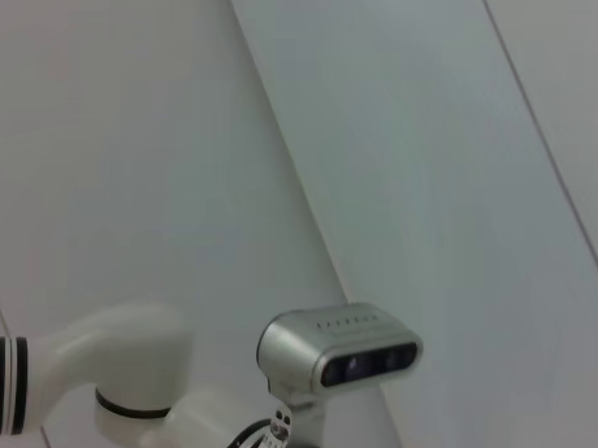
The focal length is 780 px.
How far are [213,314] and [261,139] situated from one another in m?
0.233

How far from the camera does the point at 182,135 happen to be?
38.64 inches

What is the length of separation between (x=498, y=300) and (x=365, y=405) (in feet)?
0.963

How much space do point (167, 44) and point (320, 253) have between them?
0.327 m

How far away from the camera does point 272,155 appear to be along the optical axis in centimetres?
101.8

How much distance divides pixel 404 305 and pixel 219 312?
0.759ft

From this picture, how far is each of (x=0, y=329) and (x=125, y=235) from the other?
6.69 inches

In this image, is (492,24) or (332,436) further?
(332,436)

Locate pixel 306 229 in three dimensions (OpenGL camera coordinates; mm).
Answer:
(9, -7, -1024)

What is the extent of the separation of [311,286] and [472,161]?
335mm

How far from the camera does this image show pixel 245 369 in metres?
0.975

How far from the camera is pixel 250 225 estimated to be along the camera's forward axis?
1.000 metres

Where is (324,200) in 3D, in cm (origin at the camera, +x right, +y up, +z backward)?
(3.2, 3.0, -99.7)

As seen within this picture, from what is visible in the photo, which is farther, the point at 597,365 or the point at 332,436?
the point at 332,436

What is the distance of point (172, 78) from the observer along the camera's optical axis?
98.4cm

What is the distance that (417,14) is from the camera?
76.6 cm

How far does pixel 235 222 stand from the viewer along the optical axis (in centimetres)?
99.4

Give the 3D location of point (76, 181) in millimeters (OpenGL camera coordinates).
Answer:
(-259, 50, -931)

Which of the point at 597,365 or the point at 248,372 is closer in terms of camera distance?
the point at 597,365

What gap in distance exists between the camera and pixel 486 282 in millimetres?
781

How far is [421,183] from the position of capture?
0.825m
